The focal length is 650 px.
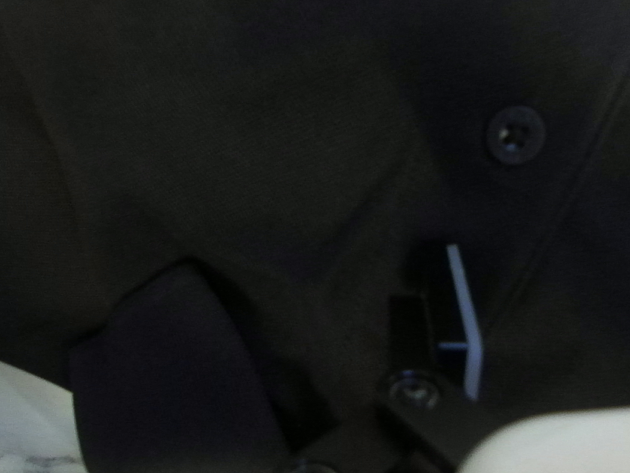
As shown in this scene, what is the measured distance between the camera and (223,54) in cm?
15.8

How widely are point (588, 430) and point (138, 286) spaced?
5.89 inches

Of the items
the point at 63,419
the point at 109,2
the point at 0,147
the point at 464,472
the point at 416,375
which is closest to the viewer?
the point at 464,472

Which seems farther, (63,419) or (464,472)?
(63,419)

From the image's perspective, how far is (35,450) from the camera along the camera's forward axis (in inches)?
12.45

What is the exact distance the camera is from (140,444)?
19.6cm

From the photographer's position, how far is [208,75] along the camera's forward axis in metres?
0.161

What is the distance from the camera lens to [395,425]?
95 millimetres

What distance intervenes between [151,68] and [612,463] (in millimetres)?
137

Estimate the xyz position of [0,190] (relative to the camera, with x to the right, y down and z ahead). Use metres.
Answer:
(-0.097, -0.014, 0.211)

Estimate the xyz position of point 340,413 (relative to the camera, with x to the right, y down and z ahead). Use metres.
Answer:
(0.007, 0.051, 0.182)

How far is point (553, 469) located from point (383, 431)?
35mm

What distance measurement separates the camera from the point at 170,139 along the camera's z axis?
0.169 meters

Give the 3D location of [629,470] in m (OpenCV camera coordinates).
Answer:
(0.034, 0.025, 0.066)

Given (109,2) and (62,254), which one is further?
(62,254)

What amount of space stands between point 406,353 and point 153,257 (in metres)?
0.096

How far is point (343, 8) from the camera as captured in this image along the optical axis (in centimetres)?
15.0

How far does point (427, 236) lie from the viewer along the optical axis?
16.6 cm

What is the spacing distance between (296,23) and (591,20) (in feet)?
0.220

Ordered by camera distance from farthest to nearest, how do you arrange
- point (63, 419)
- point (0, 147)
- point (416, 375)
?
point (63, 419) > point (0, 147) > point (416, 375)

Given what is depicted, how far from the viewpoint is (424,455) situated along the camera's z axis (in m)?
0.092

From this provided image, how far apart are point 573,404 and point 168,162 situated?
4.93 inches

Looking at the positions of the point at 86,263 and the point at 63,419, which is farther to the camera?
the point at 63,419
